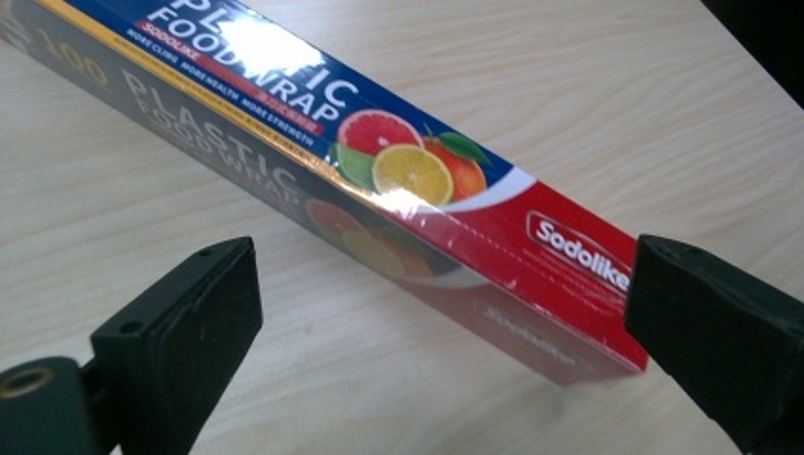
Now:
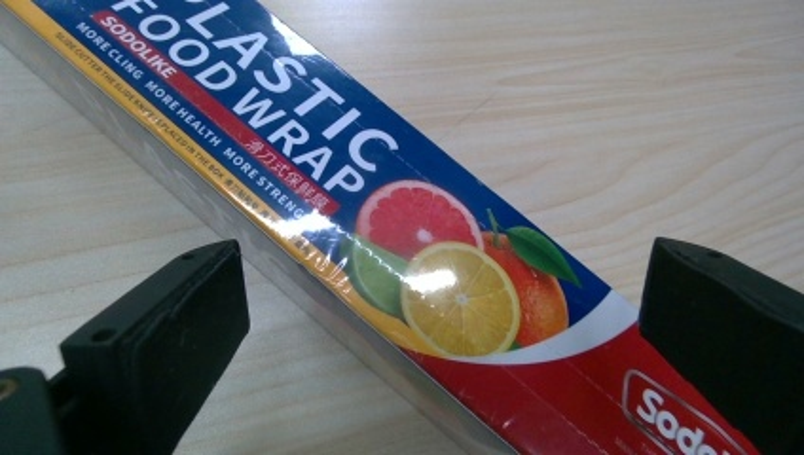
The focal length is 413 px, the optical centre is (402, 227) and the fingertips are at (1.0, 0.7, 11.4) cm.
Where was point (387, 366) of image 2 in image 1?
[370, 238]
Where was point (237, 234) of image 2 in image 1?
[255, 163]
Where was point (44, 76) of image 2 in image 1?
[86, 82]
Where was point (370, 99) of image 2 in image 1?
[334, 62]
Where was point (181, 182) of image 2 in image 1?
[209, 134]
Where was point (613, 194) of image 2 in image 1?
[530, 128]
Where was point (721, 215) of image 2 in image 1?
[615, 135]
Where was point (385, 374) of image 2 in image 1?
[369, 258]
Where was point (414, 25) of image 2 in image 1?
[359, 19]
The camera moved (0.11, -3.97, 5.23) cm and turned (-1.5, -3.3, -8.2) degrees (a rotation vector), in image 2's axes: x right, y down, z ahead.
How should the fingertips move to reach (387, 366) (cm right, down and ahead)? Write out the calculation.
In image 1: (370, 238)
Lens distortion: small
Without the rotation = (370, 238) rotated by (1.5, 3.3, 8.2) degrees = (393, 224)
Disparity in y = 224 - 366 = -142 px
Pixels from centre = 224 - 227 = -3 px
Depth = (focal length * move down - pixels from centre * move ahead) / disparity = (413 * (-3.97) - (-3) * 5.23) / (-142) = (-1639.61 - (-15.69)) / (-142) = -1623.92 / (-142) = 11.4 cm
Right of the camera = (x - centre x) * depth / focal length = (387 - 402) * 11.4 / 413 = -0.4 cm
Down from the camera = (y - centre y) * depth / focal length = (366 - 227) * 11.4 / 413 = 3.8 cm
From the fingertips = (right, down, depth) - fingertips = (-0.4, 3.8, 11.4) - (1.0, 0.7, 11.4) = (-1.4, 3.1, 0.0) cm
Is that point where the fingertips would close? no
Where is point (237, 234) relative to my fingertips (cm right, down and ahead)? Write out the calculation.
In image 1: (255, 163)
Lens distortion: small
Without the rotation = (255, 163) rotated by (1.5, 3.3, 8.2) degrees = (292, 135)
Disparity in y = 135 - 234 = -99 px
Pixels from centre = 135 - 227 = -92 px
Depth = (focal length * move down - pixels from centre * move ahead) / disparity = (413 * (-3.97) - (-92) * 5.23) / (-99) = (-1639.61 - (-481.16)) / (-99) = -1158.45 / (-99) = 11.7 cm
Right of the camera = (x - centre x) * depth / focal length = (237 - 402) * 11.7 / 413 = -4.7 cm
Down from the camera = (y - centre y) * depth / focal length = (234 - 227) * 11.7 / 413 = 0.2 cm
From the fingertips = (right, down, depth) - fingertips = (-4.7, 0.2, 11.7) - (1.0, 0.7, 11.4) = (-5.7, -0.5, 0.3) cm
Is that point where the fingertips would close? no
